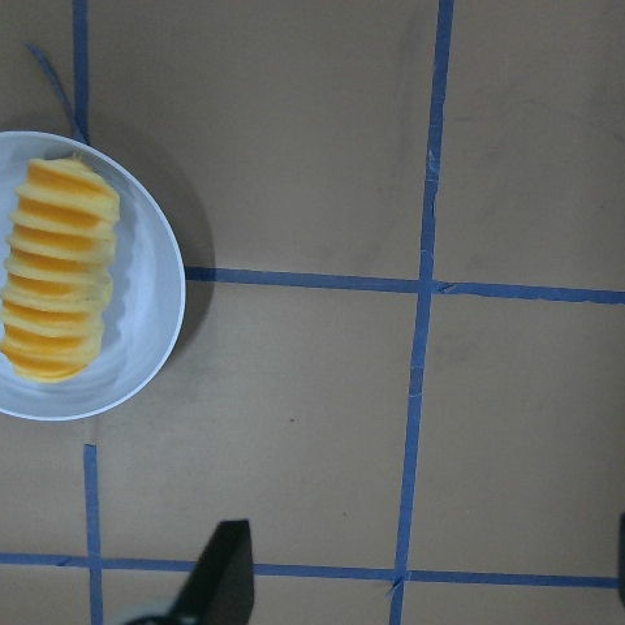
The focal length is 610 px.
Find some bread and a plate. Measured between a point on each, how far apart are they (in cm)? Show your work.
Bread: pixel (55, 296), depth ≈ 39.6 cm
Plate: pixel (145, 311), depth ≈ 44.1 cm
Difference across the image ≈ 4.2 cm
Depth difference = 44.1 − 39.6 = 4.5 cm
Distance = √(difference across the image² + depth difference²) = √(4.2² + 4.5²) = 6.2 cm
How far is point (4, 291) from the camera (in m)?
0.40
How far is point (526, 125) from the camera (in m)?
0.43
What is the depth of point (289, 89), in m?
0.42
